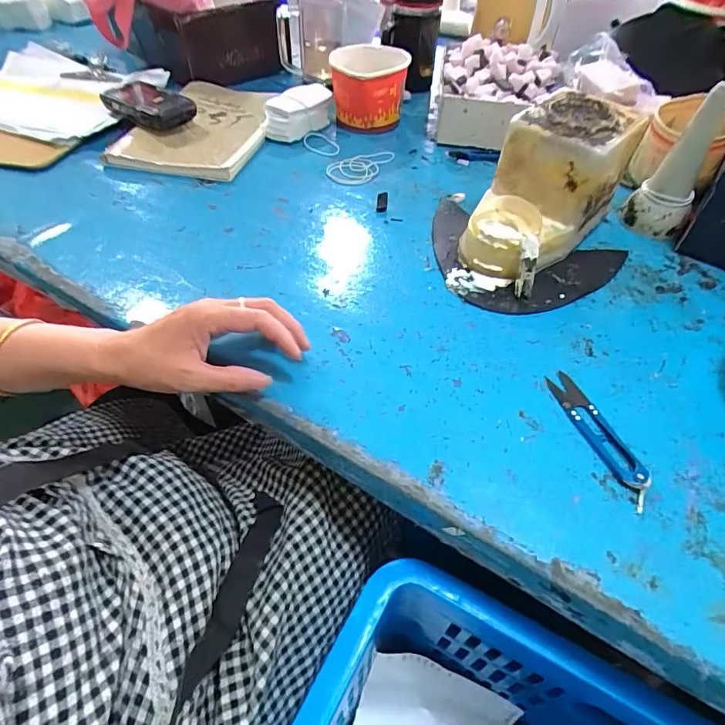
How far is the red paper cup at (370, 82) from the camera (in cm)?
67.9
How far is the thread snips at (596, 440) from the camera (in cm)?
34.8
